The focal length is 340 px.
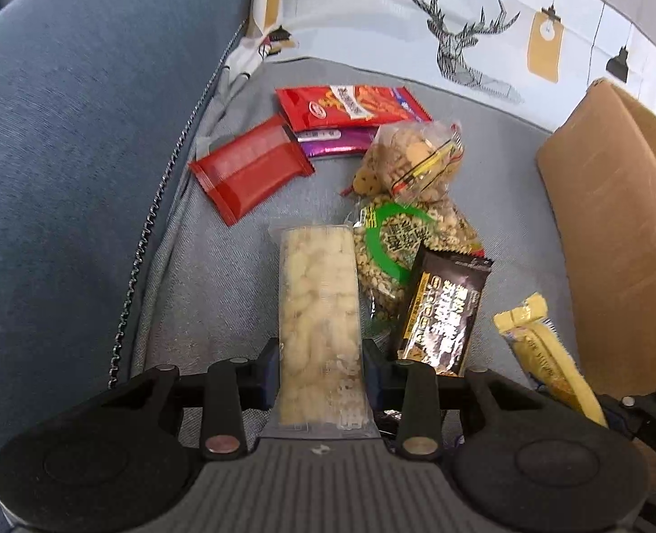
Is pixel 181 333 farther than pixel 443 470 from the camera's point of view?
Yes

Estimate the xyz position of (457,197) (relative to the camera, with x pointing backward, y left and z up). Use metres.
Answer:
(-0.262, -0.108, 0.057)

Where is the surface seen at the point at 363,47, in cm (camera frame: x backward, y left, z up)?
(-34.5, -4.4, 26.5)

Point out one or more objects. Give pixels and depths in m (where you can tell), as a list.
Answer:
- green ring (400, 239)
- red wrapper (251, 174): 0.227 m
- pale puffed-rice bar (318, 321): 0.141 m
- cardboard box (617, 217)
- grey sofa cushion (224, 275): 0.207 m
- black bar (446, 312): 0.177 m

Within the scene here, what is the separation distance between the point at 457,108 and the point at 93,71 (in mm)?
335

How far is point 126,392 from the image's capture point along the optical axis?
0.075 m

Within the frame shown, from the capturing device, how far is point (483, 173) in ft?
0.919

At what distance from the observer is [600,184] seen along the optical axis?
211 millimetres

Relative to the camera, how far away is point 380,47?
34.9cm

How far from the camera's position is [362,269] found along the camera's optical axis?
198 mm

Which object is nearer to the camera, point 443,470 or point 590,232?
point 443,470

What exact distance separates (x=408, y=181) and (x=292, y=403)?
141 millimetres

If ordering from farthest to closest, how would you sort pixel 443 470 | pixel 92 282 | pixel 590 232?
pixel 590 232, pixel 92 282, pixel 443 470

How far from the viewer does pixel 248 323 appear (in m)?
0.196

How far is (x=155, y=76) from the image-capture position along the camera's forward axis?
6.11 inches

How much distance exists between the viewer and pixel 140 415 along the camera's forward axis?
2.55 inches

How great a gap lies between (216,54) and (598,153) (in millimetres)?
347

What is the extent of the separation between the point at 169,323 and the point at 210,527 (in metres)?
0.165
